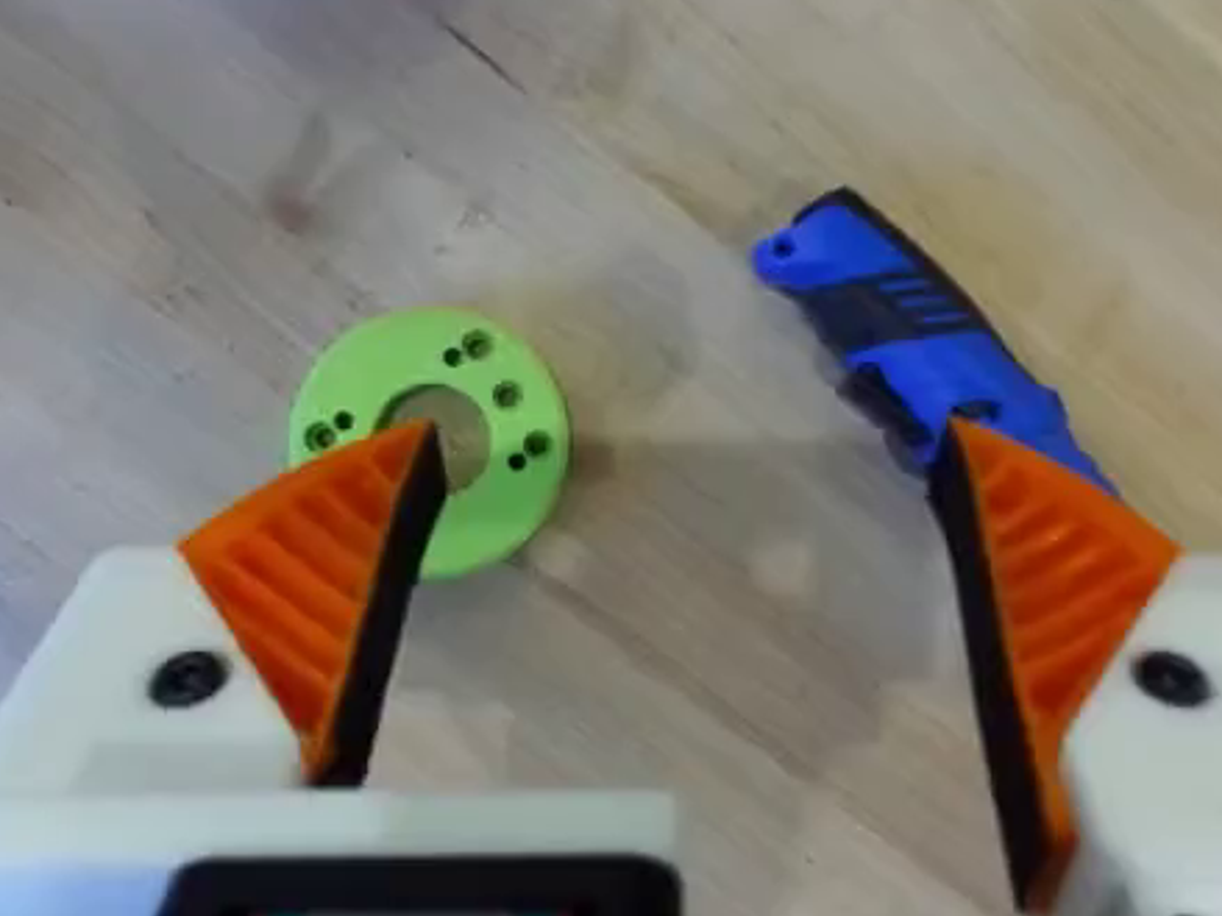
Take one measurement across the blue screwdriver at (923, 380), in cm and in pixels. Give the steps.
Real size ~ 5.3 cm
Opposite edges: (878, 423), (988, 320)
Size in pixels = sqrt((988 - 878)**2 + (423 - 320)**2) = 151 px
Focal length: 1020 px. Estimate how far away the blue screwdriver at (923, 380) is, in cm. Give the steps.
Depth = focal length * real size / size in pixels = 1020 * 5.3 / 151 = 35.8 cm
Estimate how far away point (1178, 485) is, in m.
0.394
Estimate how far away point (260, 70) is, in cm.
34.6
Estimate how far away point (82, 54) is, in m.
0.337
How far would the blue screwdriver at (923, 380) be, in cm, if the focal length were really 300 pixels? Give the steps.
Depth = focal length * real size / size in pixels = 300 * 5.3 / 151 = 10.5 cm
